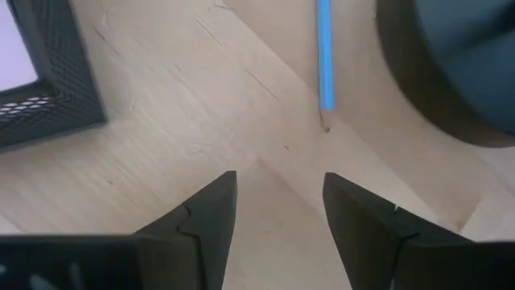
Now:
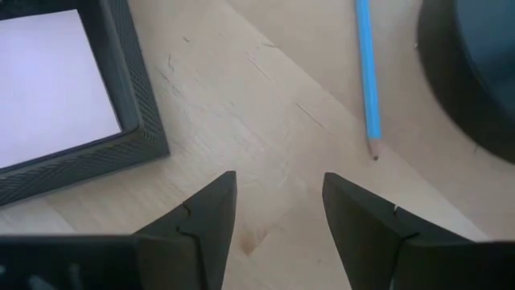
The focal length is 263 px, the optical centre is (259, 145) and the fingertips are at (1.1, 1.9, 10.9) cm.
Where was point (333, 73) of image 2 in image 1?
[289, 42]
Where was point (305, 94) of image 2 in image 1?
[258, 62]
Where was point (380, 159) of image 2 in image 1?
[331, 131]
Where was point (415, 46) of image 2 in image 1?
[374, 17]
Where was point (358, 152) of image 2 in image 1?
[310, 124]
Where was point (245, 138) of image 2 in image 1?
[192, 106]
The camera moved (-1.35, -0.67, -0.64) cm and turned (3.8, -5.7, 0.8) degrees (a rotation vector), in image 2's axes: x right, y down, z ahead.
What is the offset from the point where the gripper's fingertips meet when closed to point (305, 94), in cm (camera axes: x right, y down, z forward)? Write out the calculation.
Match in image 1: (258, 62)
Lens distortion: small
With the camera's turn undone = (258, 62) rotated by (-3.8, 5.7, -0.8) degrees = (283, 80)
Disparity in x = 283 - 305 = -22 px
Pixels from centre = 283 - 259 = 24 px
Depth = (focal length * move right - pixels from centre * move ahead) / disparity = (263 * (-1.35) - 24 * (-0.64)) / (-22) = (-355.05 - (-15.36)) / (-22) = -339.69 / (-22) = 15.4 cm
Right of the camera = (x - centre x) * depth / focal length = (305 - 259) * 15.4 / 263 = 2.7 cm
Down from the camera = (y - centre y) * depth / focal length = (94 - 145) * 15.4 / 263 = -3.0 cm
Offset = (right, down, depth) - fingertips = (2.7, -3.0, 15.4) - (1.1, 1.9, 10.9) = (1.6, -4.9, 4.5) cm
Would the fingertips close on that exact spot? no
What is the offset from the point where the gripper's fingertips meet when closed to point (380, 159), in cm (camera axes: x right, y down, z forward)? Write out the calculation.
Match in image 1: (331, 131)
Lens distortion: small
With the camera's turn undone = (331, 131) rotated by (-3.8, 5.7, -0.8) degrees = (360, 147)
Disparity in x = 360 - 380 = -20 px
Pixels from centre = 360 - 259 = 101 px
Depth = (focal length * move right - pixels from centre * move ahead) / disparity = (263 * (-1.35) - 101 * (-0.64)) / (-20) = (-355.05 - (-64.64)) / (-20) = -290.41 / (-20) = 14.5 cm
Right of the camera = (x - centre x) * depth / focal length = (380 - 259) * 14.5 / 263 = 6.7 cm
Down from the camera = (y - centre y) * depth / focal length = (159 - 145) * 14.5 / 263 = 0.8 cm
Offset = (right, down, depth) - fingertips = (6.7, 0.8, 14.5) - (1.1, 1.9, 10.9) = (5.6, -1.1, 3.6) cm
Would the fingertips close on that exact spot? no
